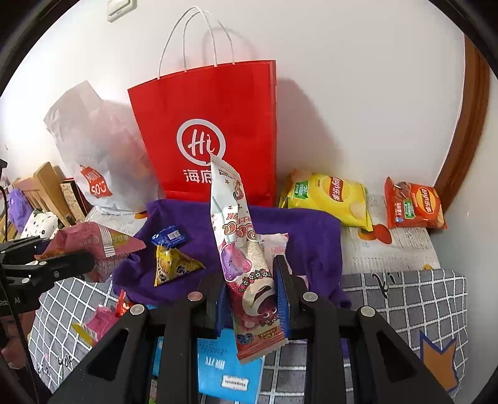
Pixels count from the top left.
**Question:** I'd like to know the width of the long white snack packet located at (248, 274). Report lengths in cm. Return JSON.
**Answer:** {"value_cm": 2.3}

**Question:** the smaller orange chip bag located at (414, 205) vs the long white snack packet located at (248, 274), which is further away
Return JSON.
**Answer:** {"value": "smaller orange chip bag"}

